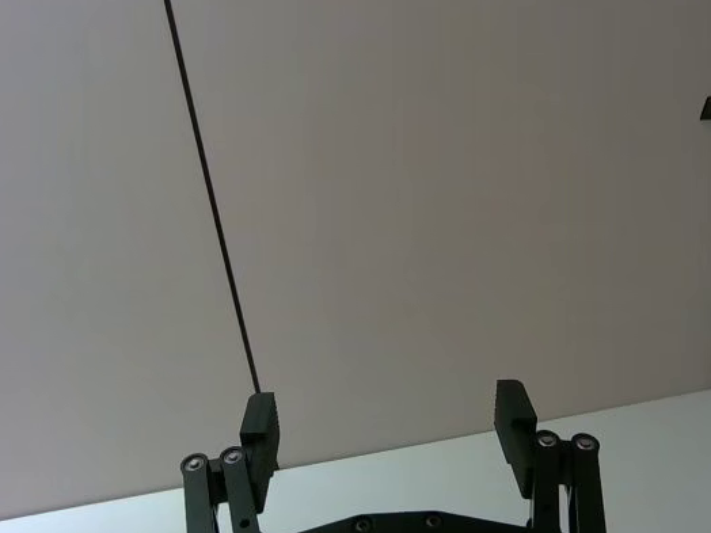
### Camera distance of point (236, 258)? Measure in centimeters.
42.6 cm

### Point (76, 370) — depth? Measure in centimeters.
44.7 cm

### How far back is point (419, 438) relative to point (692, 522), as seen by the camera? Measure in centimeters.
10.2 cm

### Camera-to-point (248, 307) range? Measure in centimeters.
43.9 cm

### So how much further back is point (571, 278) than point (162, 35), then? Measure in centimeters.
7.7 cm

